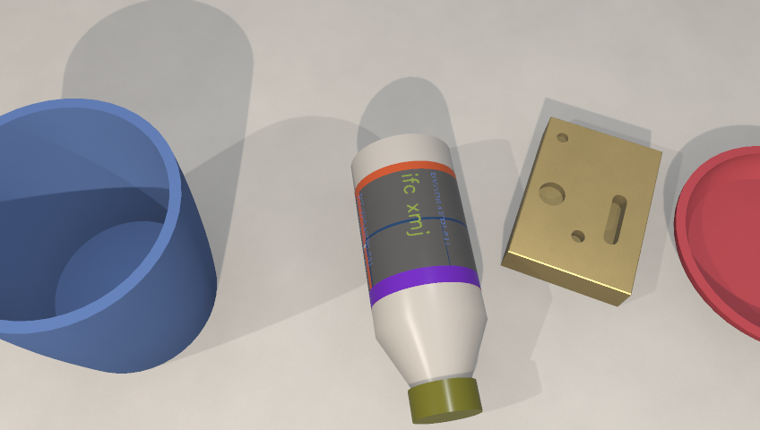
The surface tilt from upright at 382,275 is 40°.
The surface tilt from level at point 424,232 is 3°.
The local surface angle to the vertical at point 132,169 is 4°.
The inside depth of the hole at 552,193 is 0.5 centimetres.
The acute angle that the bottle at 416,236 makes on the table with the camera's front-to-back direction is 10°.
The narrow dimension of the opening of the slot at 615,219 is 0.7 centimetres.
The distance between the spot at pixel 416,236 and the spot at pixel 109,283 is 15.5 centimetres.
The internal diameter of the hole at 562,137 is 0.6 centimetres.
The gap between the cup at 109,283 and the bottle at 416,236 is 7.0 centimetres.
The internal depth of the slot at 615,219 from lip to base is 0.9 centimetres.
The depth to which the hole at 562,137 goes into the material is 0.3 centimetres.
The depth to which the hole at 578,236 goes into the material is 0.7 centimetres.
